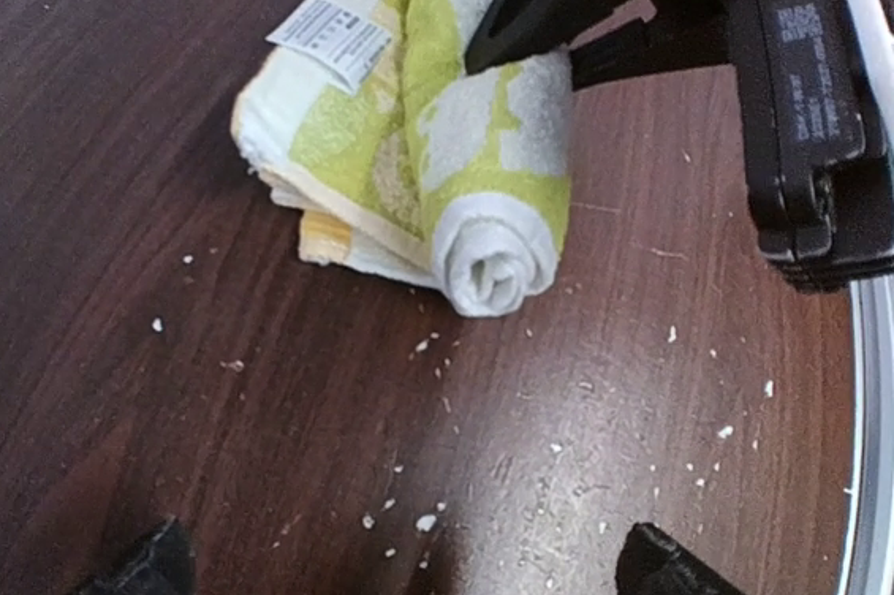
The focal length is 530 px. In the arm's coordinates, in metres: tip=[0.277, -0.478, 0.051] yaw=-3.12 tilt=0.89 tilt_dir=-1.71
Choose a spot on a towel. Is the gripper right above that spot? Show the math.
Towel: pixel (428, 181)
Going straight down, the gripper lands at: (378, 551)
Error right in the image ≈ 0.005 m
Error up in the image ≈ 0.087 m
Image right, in the arm's axes = (cos(yaw), sin(yaw)) = (cos(-3.12), sin(-3.12)) = (-1.000, -0.022)
Image up, in the arm's axes = (-sin(yaw), cos(yaw)) = (0.022, -1.000)
Move = error right × image right + error up × image up = 0.005 × (-1.000, -0.022) + 0.087 × (0.022, -1.000) = (-0.003, -0.087) m
Target = tip + move = (0.277, -0.478) + (-0.003, -0.087) = (0.274, -0.565) m
Length of the move = √((-0.003)² + (-0.087)²) = 0.087 m
Lined up (within 0.02 m)? 0.087 ≥ 0.02, so no
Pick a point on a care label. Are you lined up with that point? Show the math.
Care label: pixel (347, 43)
Going straight down, the gripper lands at: (378, 551)
Error right in the image ≈ -0.018 m
Error up in the image ≈ 0.144 m
Image right, in the arm's axes = (cos(yaw), sin(yaw)) = (cos(-3.12), sin(-3.12)) = (-1.000, -0.022)
Image up, in the arm's axes = (-sin(yaw), cos(yaw)) = (0.022, -1.000)
Move = error right × image right + error up × image up = -0.018 × (-1.000, -0.022) + 0.144 × (0.022, -1.000) = (0.021, -0.144) m
Target = tip + move = (0.277, -0.478) + (0.021, -0.144) = (0.298, -0.622) m
Length of the move = √(0.021² + (-0.144)²) = 0.146 m
Lined up (within 0.02 m)? 0.146 ≥ 0.02, so no
